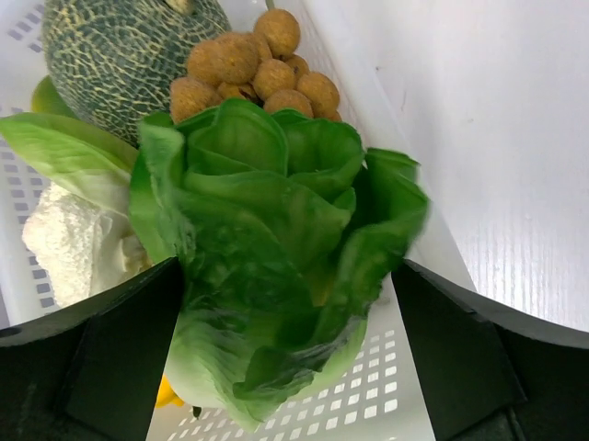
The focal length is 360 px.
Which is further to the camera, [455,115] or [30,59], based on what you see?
[30,59]

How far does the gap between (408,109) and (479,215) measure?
8.7cm

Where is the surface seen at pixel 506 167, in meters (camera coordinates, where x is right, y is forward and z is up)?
(0.136, 0.230, 0.036)

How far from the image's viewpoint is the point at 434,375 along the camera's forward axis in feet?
0.36

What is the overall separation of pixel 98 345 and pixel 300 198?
2.62 inches

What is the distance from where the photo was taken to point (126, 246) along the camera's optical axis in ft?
0.70

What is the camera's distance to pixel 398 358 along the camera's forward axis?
19.7 cm

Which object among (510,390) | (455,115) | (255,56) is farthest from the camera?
(455,115)

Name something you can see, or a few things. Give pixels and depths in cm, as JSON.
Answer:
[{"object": "pale white-green vegetable", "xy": [65, 231], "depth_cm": 19.1}, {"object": "white tray", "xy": [404, 386], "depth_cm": 17.1}, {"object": "bright green lettuce", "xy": [266, 231], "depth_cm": 10.9}, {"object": "netted green melon", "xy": [120, 46], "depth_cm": 18.8}]

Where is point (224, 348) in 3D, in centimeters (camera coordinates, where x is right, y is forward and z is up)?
(-2.7, 13.3, -4.6)

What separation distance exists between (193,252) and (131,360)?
3.6 centimetres

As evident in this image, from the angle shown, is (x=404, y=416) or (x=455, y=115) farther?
(x=455, y=115)

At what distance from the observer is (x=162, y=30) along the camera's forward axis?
7.61 inches

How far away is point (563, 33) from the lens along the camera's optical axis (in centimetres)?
22.1

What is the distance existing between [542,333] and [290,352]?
0.234 feet

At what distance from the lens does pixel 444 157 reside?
243 mm

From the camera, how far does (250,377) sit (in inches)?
4.90

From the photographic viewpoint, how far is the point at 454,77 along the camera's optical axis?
0.24 meters
